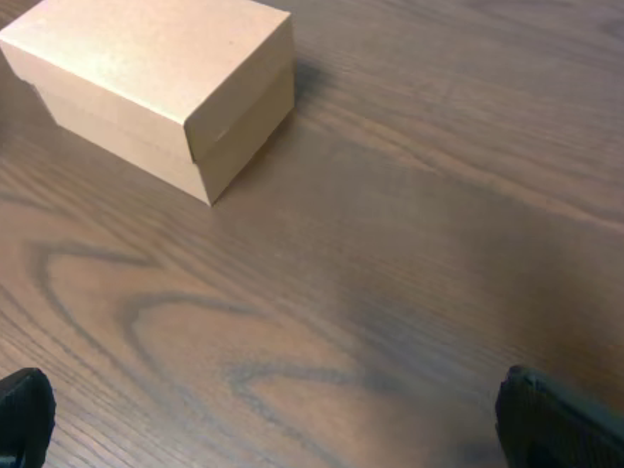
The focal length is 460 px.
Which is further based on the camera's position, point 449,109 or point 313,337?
point 449,109

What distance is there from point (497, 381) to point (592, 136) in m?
0.243

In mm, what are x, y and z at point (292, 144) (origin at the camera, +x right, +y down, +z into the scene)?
(-19, -80, 413)

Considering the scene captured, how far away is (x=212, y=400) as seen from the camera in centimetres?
30.0

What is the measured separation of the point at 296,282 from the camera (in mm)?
344

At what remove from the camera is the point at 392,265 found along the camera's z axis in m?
0.353

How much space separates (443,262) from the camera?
0.354 metres

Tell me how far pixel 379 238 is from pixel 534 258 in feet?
0.373

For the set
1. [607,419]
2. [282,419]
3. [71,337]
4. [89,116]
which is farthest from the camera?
[89,116]

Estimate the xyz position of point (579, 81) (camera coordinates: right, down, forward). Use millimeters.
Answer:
(250, -144, 453)

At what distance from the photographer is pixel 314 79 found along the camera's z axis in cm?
45.5

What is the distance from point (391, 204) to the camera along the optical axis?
38.1cm

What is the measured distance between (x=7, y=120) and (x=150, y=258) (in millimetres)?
231

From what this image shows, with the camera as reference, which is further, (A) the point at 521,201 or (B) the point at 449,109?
(B) the point at 449,109

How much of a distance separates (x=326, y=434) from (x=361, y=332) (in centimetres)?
7.2

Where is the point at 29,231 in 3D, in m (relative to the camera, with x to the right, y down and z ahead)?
(-0.237, -0.002, 0.363)

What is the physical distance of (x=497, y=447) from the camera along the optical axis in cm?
28.9

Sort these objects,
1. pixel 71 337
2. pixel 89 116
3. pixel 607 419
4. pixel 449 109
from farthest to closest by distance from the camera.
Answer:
pixel 449 109, pixel 89 116, pixel 71 337, pixel 607 419

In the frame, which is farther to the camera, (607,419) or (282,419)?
(282,419)

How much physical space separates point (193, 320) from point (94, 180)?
16.6cm

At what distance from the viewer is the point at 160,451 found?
28.3 centimetres

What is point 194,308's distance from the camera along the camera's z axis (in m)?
0.332

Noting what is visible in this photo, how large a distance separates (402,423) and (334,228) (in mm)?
150
